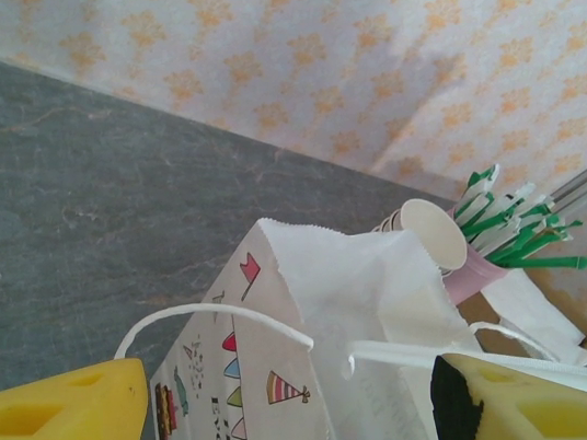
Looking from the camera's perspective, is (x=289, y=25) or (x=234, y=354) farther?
(x=289, y=25)

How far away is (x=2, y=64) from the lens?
549 mm

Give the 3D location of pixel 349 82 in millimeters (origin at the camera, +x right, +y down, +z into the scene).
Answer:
(86, -210, 660)

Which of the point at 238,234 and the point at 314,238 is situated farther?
the point at 238,234

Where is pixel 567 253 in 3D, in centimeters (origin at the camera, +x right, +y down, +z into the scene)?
(55.4, 6.7, 87.8)

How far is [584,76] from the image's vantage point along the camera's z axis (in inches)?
26.92

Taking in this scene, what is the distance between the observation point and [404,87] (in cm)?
67.4

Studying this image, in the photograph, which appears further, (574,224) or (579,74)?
(579,74)

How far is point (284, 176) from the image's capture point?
26.68 inches

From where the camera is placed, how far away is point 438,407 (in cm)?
9.1

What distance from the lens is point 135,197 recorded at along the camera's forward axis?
0.522 m

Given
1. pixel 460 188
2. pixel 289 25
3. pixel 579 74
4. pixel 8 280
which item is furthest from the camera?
pixel 460 188

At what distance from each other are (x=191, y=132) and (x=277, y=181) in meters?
0.148

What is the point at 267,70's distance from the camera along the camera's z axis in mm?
632

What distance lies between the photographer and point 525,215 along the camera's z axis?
525mm

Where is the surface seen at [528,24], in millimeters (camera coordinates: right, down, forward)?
(330, -275, 609)

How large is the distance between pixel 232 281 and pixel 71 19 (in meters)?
0.496

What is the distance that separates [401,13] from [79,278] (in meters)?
0.520

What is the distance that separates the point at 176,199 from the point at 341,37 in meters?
0.320

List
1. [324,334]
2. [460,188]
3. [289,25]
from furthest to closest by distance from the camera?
[460,188] → [289,25] → [324,334]

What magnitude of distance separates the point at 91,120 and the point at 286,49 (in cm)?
28.4

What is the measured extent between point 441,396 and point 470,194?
0.460 m

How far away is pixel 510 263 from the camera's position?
1.674ft
